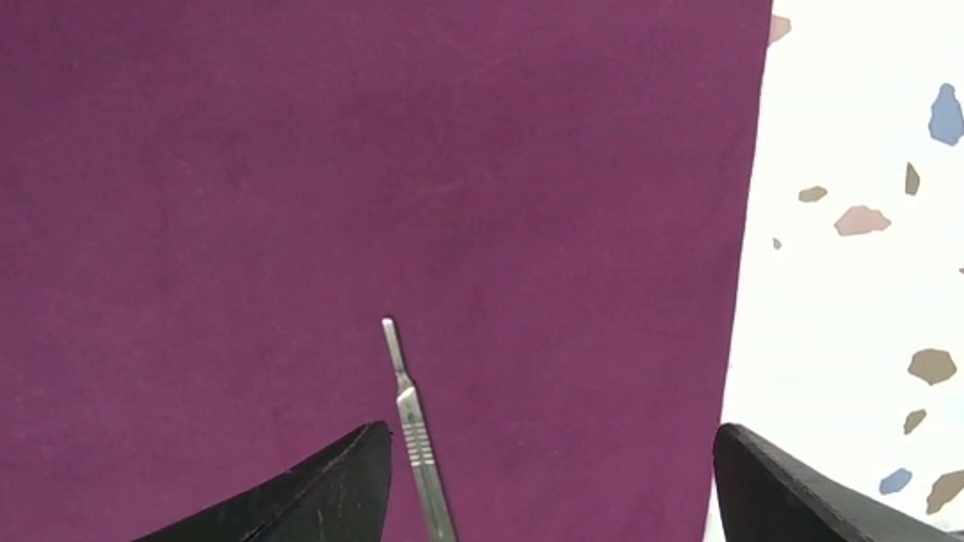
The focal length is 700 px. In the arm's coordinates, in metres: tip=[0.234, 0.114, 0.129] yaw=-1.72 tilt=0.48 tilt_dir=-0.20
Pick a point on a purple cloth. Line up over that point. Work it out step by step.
Purple cloth: pixel (269, 134)
Spot straight below the gripper: (546, 281)
Error right in the picture ≈ -0.092 m
Error up in the picture ≈ 0.053 m
Picture right, in the arm's axes = (cos(yaw), sin(yaw)) = (cos(-1.72), sin(-1.72)) = (-0.149, -0.989)
Picture up, in the arm's axes = (-sin(yaw), cos(yaw)) = (0.989, -0.149)
Move = error right × picture right + error up × picture up = -0.092 × (-0.149, -0.989) + 0.053 × (0.989, -0.149) = (0.066, 0.083) m
New position = tip + move = (0.234, 0.114) + (0.066, 0.083) = (0.300, 0.197) m
Length of the move = √(0.066² + 0.083²) = 0.106 m
Lined up to begin with (within 0.02 m)? 0.106 ≥ 0.02, so no
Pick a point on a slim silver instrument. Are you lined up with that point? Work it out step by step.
Slim silver instrument: pixel (420, 452)
Spot straight below the gripper: (546, 281)
Error right in the picture ≈ -0.053 m
Error up in the picture ≈ -0.074 m
Picture right, in the arm's axes = (cos(yaw), sin(yaw)) = (cos(-1.72), sin(-1.72)) = (-0.149, -0.989)
Picture up, in the arm's axes = (-sin(yaw), cos(yaw)) = (0.989, -0.149)
Move = error right × picture right + error up × picture up = -0.053 × (-0.149, -0.989) + (-0.074) × (0.989, -0.149) = (-0.065, 0.063) m
New position = tip + move = (0.234, 0.114) + (-0.065, 0.063) = (0.169, 0.177) m
Length of the move = √((-0.065)² + 0.063²) = 0.091 m
Lined up (within 0.02 m)? 0.091 ≥ 0.02, so no
